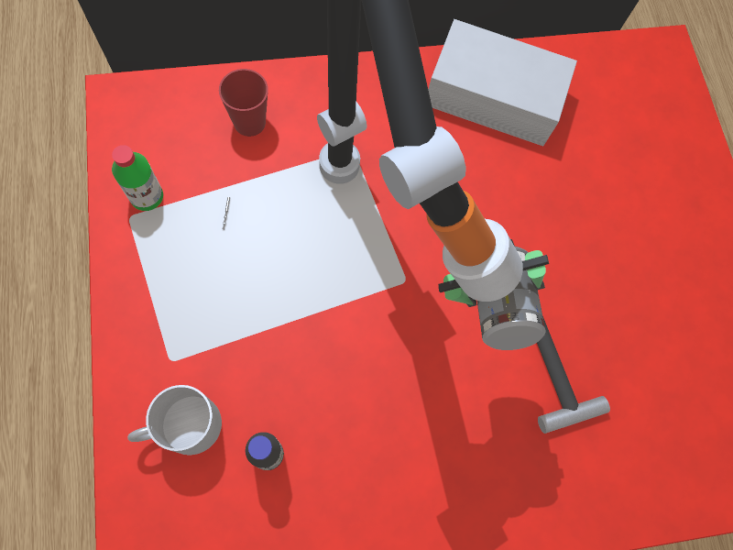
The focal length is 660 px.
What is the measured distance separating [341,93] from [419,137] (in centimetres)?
38.0

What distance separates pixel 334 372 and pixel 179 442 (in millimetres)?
256

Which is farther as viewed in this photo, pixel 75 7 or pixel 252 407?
pixel 75 7

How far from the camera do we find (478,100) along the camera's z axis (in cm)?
114.8

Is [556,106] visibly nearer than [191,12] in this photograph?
Yes

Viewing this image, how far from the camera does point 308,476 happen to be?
3.277 feet

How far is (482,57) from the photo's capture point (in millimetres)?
1156

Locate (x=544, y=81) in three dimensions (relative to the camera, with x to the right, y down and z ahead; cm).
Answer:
(30.8, -33.5, 114.9)

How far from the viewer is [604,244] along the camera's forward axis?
115.2 centimetres

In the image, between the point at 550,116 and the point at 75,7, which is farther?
the point at 75,7

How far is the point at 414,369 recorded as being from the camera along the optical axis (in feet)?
3.479

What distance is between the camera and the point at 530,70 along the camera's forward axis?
1.154m

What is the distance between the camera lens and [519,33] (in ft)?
5.029

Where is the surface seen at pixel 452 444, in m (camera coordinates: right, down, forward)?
(0.132, 0.261, 1.028)

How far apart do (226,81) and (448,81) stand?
37.3 cm

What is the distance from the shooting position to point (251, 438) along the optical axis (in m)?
0.907

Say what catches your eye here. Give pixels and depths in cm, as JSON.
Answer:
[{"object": "cup", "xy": [245, 96], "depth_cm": 115.5}, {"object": "box", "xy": [500, 82], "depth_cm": 114.2}, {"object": "mug", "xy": [180, 421], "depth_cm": 100.8}, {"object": "bottle", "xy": [136, 179], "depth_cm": 101.8}]

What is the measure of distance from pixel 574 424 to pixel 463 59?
0.640 metres
